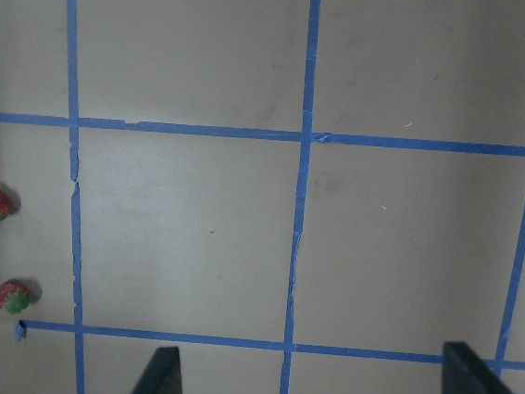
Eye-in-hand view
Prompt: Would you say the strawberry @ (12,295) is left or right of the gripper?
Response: left

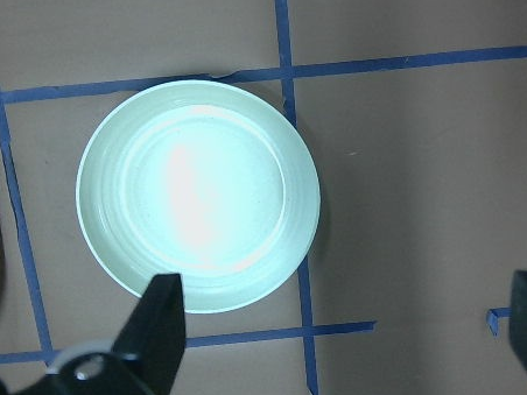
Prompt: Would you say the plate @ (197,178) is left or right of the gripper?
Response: left

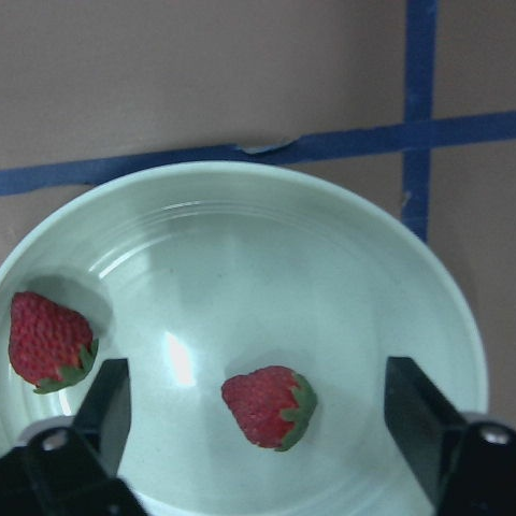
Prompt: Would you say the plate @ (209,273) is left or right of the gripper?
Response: left

